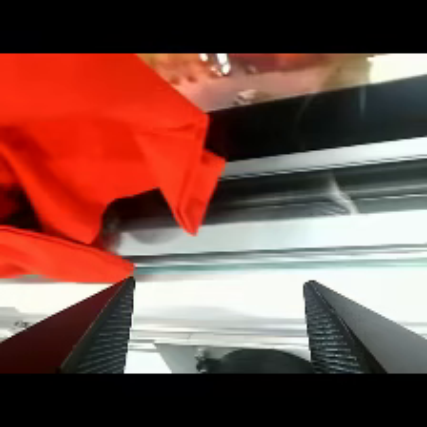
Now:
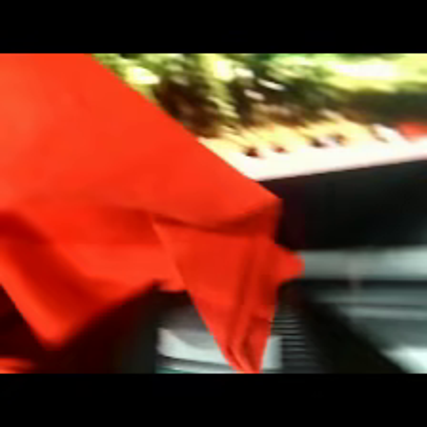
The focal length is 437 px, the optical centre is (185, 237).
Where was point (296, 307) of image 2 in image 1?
on the gripper
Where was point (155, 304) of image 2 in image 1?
on the gripper
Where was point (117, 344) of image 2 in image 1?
on the gripper
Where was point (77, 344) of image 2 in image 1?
on the gripper
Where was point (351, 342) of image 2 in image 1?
on the gripper
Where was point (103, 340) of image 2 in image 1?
on the gripper
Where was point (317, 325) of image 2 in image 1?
on the gripper
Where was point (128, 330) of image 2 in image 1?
on the gripper
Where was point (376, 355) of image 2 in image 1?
on the gripper
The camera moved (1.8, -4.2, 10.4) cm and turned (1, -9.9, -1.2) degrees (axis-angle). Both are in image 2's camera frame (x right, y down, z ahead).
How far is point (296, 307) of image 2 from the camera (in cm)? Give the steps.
Same point in image 1: it moves with the camera, so can't triangulate
Estimated depth ~ 14.5 cm
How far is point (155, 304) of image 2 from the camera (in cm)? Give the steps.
Same point in image 1: it moves with the camera, so can't triangulate
Estimated depth ~ 15.2 cm
